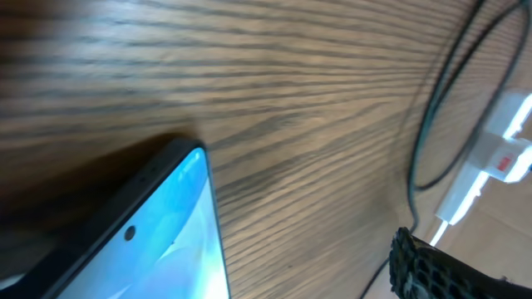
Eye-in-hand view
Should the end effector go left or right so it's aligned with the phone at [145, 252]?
Left.

